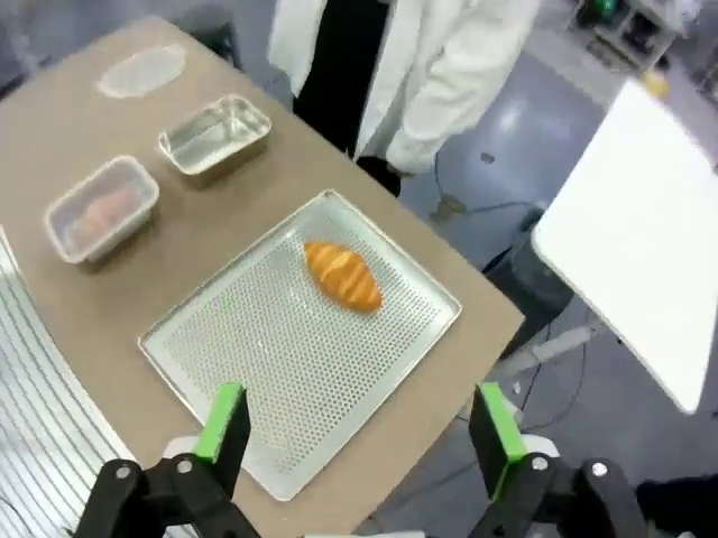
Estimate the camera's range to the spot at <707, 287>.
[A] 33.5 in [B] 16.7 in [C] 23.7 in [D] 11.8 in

A

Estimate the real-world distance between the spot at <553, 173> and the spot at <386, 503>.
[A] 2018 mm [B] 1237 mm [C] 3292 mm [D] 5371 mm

A

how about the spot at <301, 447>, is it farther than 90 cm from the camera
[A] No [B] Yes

A

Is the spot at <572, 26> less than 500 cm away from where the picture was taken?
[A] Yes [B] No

A

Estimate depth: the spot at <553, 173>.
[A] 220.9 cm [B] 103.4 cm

A

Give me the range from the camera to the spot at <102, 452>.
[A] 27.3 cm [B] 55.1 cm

B

